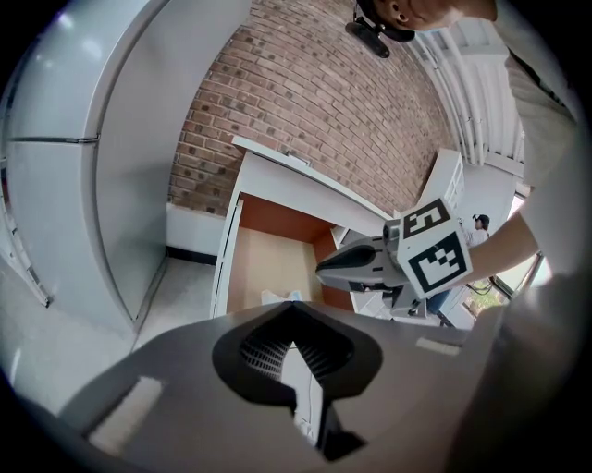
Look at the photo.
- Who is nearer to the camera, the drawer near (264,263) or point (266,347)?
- Point (266,347)
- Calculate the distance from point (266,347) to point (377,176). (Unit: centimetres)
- Around 134.3 cm
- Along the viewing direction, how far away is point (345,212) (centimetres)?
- Around 36.1 cm
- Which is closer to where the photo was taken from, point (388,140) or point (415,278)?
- Point (415,278)
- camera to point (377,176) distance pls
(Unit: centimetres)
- Around 104.3 cm
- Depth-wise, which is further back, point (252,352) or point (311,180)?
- Point (311,180)
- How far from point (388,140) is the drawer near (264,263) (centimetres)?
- Around 132.3 cm
